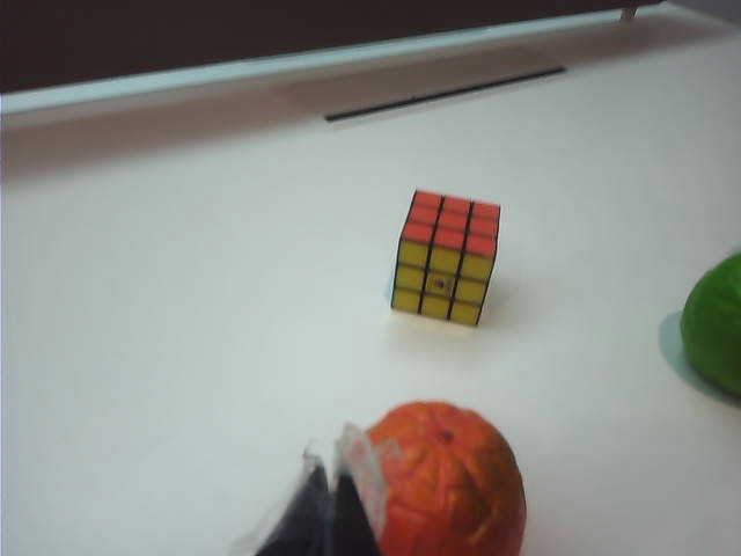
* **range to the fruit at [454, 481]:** 7 in
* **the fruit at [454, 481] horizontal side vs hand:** Right
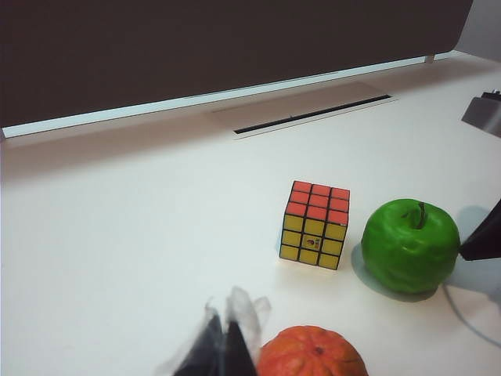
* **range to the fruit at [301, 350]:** 8 in
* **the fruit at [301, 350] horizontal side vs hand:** Right
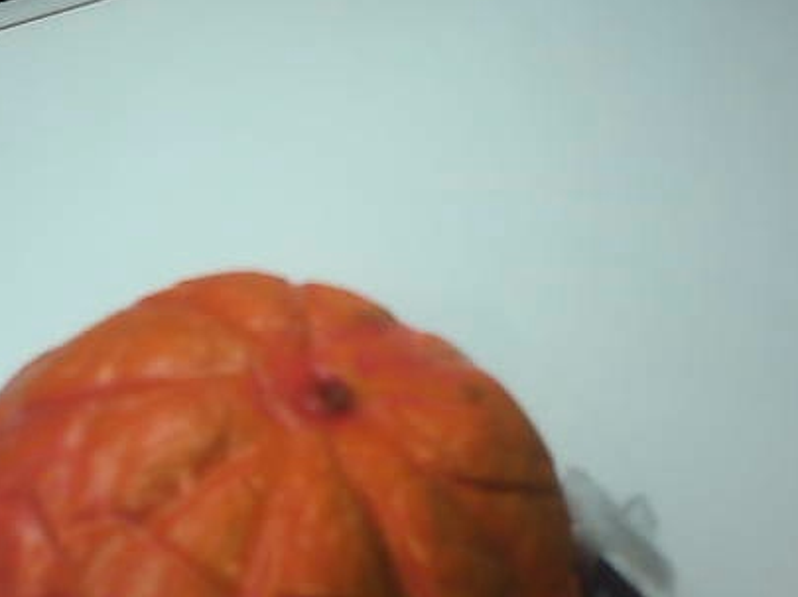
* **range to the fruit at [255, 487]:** 3 in
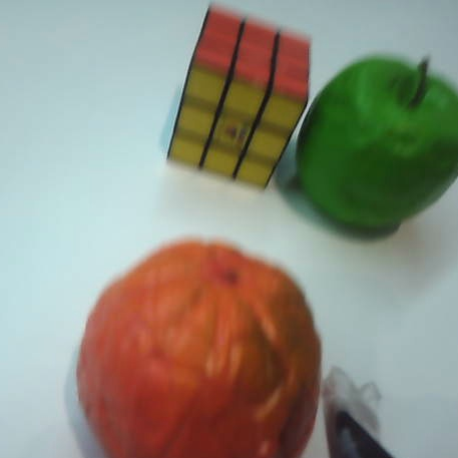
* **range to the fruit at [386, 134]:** 8 in
